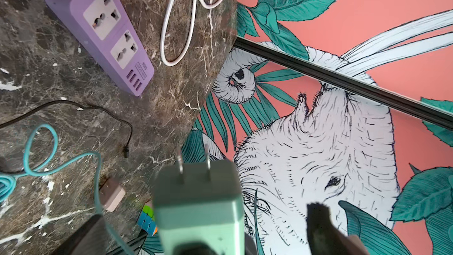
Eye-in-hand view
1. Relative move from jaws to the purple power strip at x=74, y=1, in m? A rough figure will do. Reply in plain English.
0.11 metres to the left, 0.08 metres up and 0.13 metres forward, relative to the hand.
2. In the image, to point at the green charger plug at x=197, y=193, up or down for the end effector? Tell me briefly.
Move up in the image.
